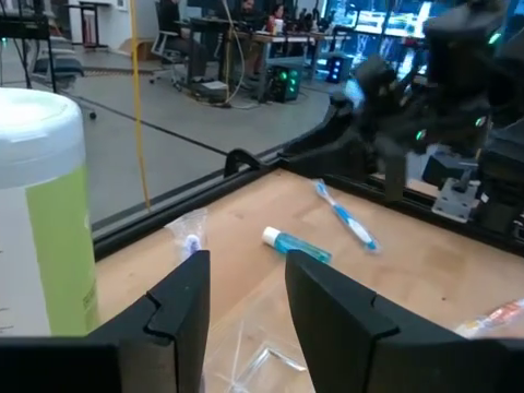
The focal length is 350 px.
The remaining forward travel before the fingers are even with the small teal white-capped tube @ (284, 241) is 317 mm.
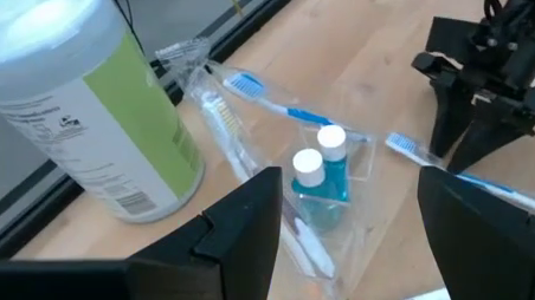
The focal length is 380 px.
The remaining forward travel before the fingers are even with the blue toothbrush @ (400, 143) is 266 mm.
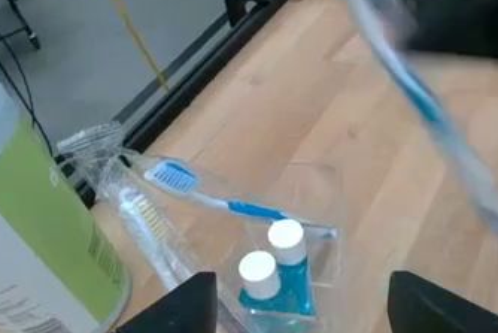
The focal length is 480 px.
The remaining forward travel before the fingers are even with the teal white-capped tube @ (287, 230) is 160 mm.
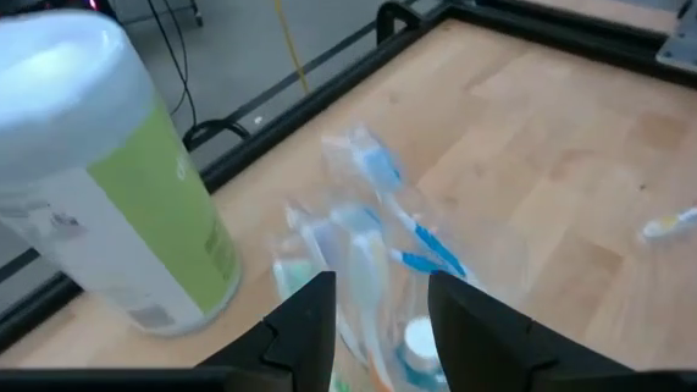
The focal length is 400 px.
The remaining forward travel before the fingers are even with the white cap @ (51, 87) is 79 mm.
